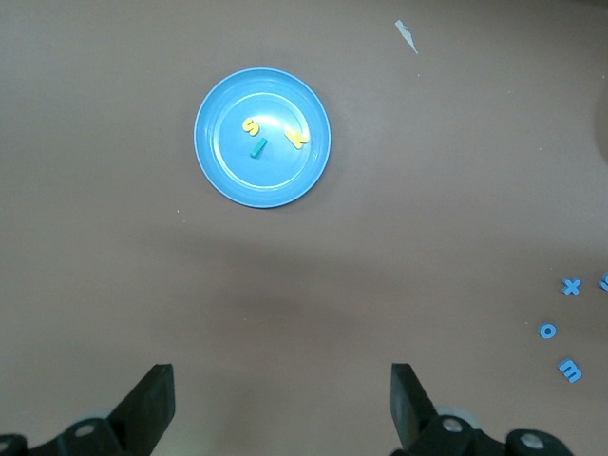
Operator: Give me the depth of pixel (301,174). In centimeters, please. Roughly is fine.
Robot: 55 centimeters
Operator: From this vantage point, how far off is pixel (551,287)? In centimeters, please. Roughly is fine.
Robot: 58 centimeters
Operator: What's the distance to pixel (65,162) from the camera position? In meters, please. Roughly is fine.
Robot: 0.56 meters
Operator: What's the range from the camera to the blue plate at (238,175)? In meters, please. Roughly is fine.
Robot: 0.55 meters
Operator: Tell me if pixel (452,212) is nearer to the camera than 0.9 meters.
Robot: Yes
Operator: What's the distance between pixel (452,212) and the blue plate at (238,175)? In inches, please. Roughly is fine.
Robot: 13 inches
